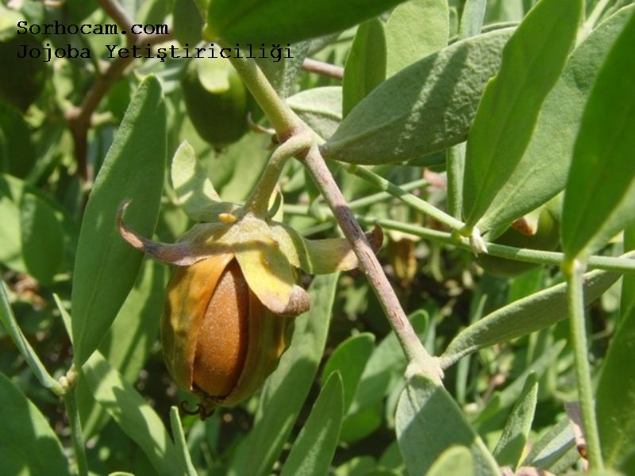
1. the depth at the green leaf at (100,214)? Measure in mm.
162 millimetres.
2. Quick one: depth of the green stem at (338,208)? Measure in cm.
15.6 centimetres.
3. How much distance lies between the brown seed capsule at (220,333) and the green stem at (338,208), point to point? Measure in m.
0.019 metres.
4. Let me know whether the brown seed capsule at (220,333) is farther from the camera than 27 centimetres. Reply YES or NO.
NO.
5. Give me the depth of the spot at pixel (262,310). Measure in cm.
15.8 centimetres.
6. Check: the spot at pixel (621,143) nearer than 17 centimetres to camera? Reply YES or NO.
YES.
